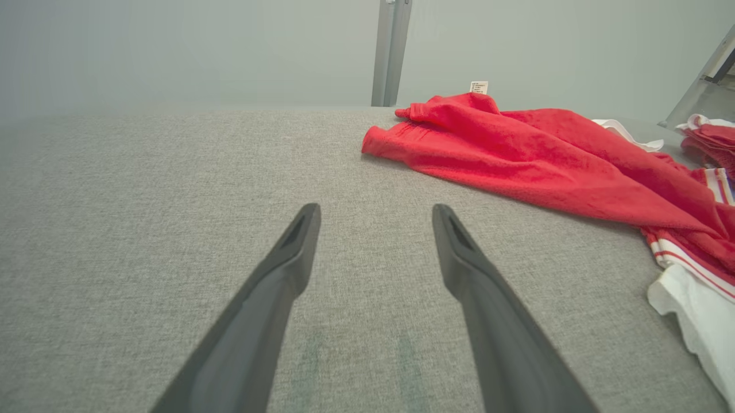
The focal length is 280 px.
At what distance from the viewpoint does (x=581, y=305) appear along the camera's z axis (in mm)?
173

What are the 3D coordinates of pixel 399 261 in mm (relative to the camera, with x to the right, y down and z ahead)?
(21, 41, 184)

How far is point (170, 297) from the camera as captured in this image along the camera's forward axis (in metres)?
0.15

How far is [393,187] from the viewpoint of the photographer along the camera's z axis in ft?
0.78

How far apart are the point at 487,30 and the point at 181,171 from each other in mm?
666

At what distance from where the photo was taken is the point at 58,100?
20.16 inches

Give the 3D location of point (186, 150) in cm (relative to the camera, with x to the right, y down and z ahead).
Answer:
(-16.0, -4.2, 24.7)

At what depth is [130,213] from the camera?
7.34 inches

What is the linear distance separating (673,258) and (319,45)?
59.8 centimetres

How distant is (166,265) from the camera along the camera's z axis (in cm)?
16.0

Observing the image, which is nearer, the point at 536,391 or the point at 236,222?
the point at 536,391

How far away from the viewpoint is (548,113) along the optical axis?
11.34 inches

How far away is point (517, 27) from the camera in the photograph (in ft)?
2.03

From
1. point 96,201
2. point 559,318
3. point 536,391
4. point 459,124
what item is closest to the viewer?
point 536,391

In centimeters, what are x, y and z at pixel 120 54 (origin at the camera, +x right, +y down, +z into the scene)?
(-45.3, -26.4, 49.4)

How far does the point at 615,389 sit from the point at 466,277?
140 millimetres

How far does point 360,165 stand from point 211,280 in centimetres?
15.0

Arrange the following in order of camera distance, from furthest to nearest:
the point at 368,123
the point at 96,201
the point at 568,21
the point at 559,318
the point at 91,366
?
the point at 568,21
the point at 368,123
the point at 96,201
the point at 559,318
the point at 91,366

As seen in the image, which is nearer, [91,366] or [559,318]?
[91,366]

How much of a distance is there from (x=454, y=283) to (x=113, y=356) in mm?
157

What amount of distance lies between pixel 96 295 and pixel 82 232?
0.179 ft

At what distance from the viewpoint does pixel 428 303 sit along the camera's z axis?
16.6 centimetres

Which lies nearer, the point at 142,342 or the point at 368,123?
the point at 142,342
